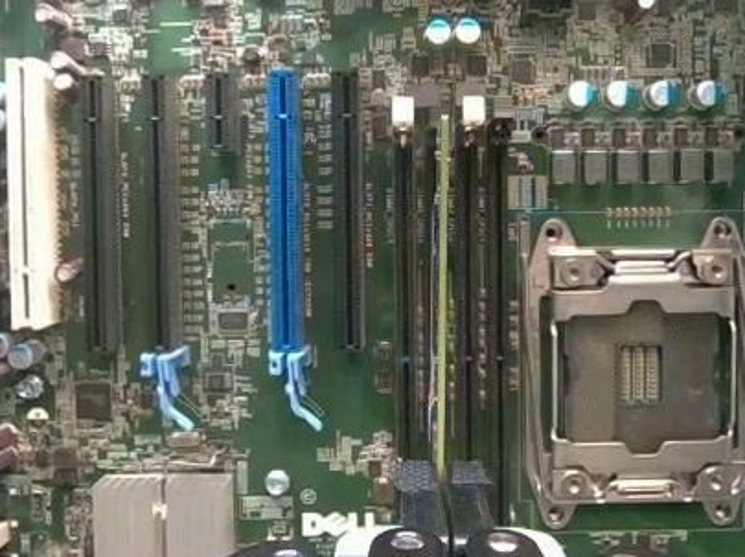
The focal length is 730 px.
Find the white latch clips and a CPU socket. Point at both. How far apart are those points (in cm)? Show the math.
White latch clips: pixel (473, 107), depth ≈ 22.4 cm
CPU socket: pixel (639, 370), depth ≈ 24.2 cm
Gap across the image ≈ 10.3 cm
Depth gap = 24.2 - 22.4 = 1.8 cm
Total distance = √(gap across the image² + depth gap²) = √(10.3² + 1.8²) = 10.5 cm
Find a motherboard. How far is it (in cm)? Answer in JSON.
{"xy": [223, 318], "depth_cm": 24.5}
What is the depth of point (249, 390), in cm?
24.5
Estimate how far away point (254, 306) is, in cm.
24.5
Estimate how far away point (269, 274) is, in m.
0.24
